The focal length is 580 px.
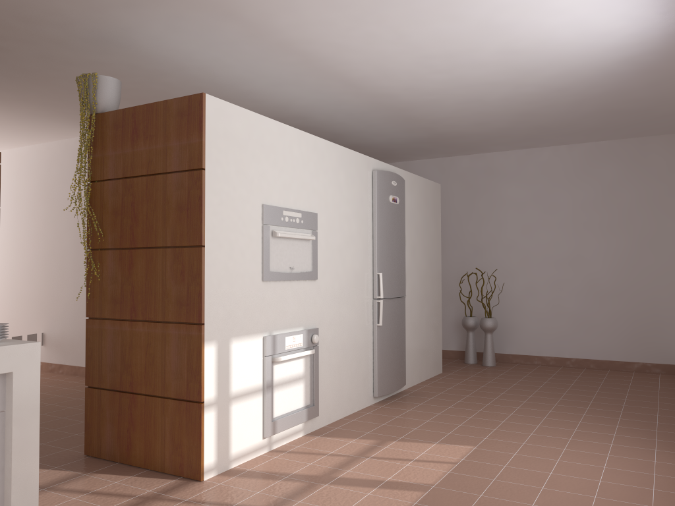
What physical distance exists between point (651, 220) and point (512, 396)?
2699mm

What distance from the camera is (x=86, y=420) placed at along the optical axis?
3.40 m

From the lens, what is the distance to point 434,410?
450 cm

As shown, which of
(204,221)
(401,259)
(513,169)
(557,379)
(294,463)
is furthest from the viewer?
(513,169)

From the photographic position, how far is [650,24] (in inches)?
133

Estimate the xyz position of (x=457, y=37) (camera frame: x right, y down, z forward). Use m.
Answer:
(0.73, -1.32, 3.58)

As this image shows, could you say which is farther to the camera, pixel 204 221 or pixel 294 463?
pixel 294 463

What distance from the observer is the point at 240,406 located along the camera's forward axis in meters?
3.25

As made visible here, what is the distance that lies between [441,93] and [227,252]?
2.45 m

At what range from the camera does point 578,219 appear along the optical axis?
21.4 ft

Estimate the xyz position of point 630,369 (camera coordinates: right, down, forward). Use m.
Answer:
(3.12, 1.24, 6.23)

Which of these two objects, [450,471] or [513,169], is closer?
[450,471]

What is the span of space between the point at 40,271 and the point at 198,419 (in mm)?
4307

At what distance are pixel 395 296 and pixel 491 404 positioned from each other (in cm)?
116

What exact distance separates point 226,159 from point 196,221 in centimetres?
40

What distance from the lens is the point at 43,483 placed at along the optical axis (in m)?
2.95

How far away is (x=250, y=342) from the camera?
3.34 m

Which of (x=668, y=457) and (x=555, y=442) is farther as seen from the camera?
(x=555, y=442)

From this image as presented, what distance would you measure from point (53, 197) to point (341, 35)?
4.23 meters

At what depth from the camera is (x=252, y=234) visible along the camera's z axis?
338 centimetres

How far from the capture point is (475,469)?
315 cm

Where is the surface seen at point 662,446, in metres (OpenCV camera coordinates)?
(1.97, 1.17, 3.55)

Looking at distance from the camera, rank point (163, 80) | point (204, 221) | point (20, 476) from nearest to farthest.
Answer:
point (20, 476)
point (204, 221)
point (163, 80)
